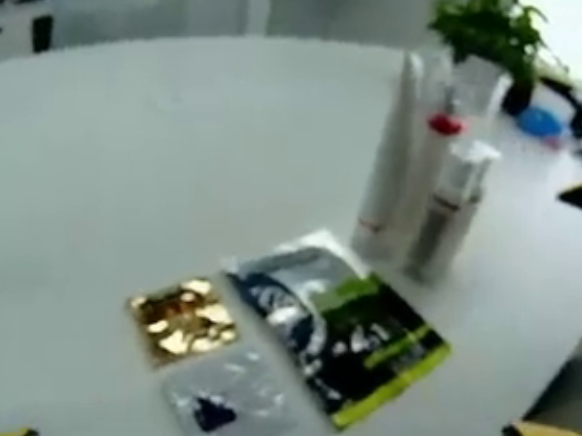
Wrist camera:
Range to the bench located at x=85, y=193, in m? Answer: 0.372 m or so.
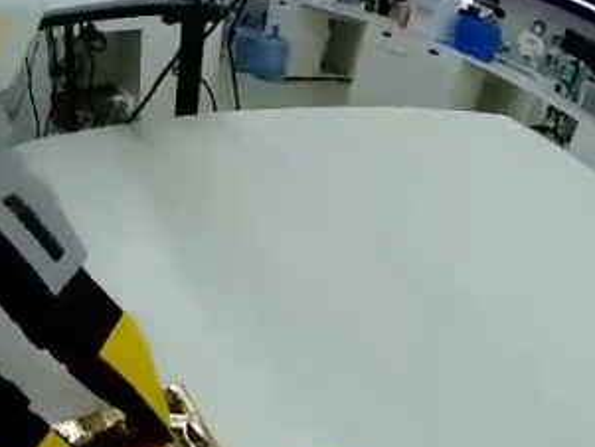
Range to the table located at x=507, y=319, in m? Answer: 0.246 m or so.
